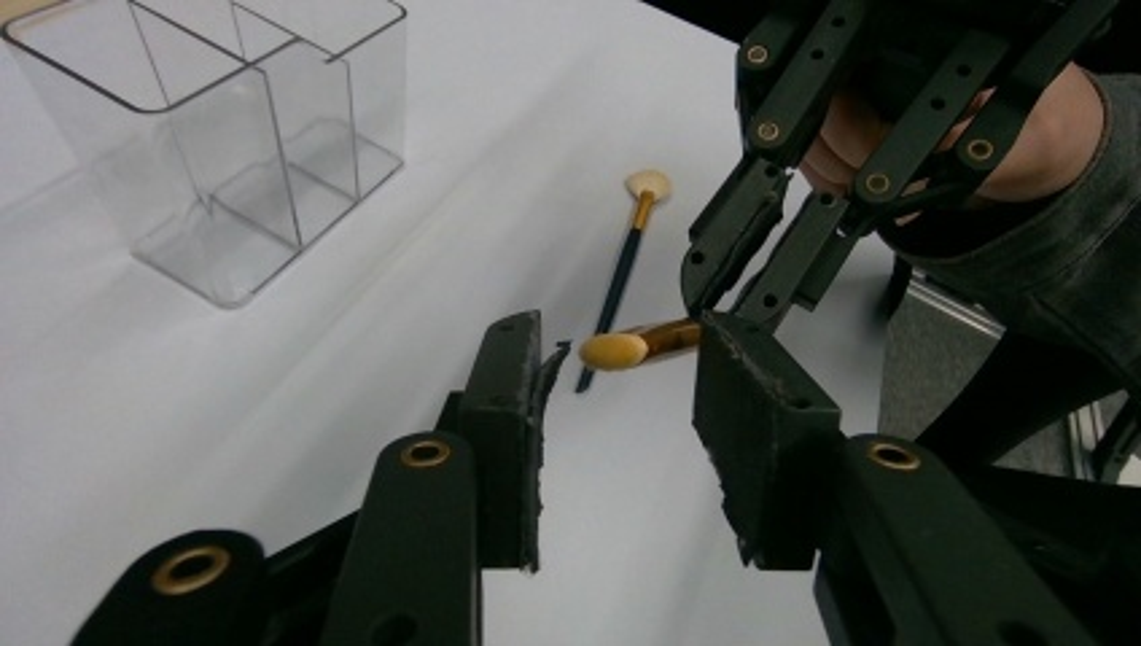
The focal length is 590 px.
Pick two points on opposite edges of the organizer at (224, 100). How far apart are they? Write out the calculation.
Physical size ≈ 13.5 cm
Edge pixels: (76, 153), (399, 153)
Apparent size = 399 − 76 = 323 px
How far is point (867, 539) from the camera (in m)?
0.06
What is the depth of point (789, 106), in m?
0.14
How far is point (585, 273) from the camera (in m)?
0.31
